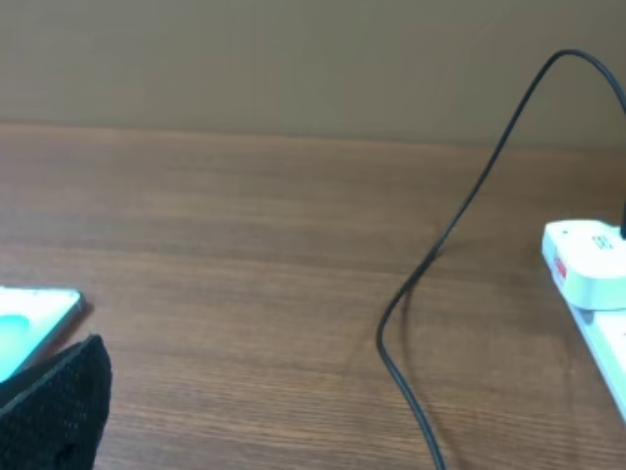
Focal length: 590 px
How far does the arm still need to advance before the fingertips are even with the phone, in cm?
22.3
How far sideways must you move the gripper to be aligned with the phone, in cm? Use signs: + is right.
-24.1
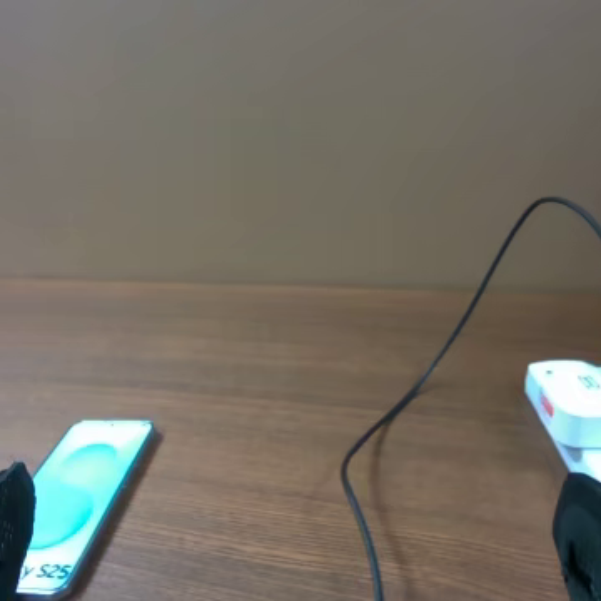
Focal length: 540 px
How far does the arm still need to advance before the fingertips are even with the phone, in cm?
22.2
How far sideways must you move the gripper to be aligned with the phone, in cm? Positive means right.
-14.7
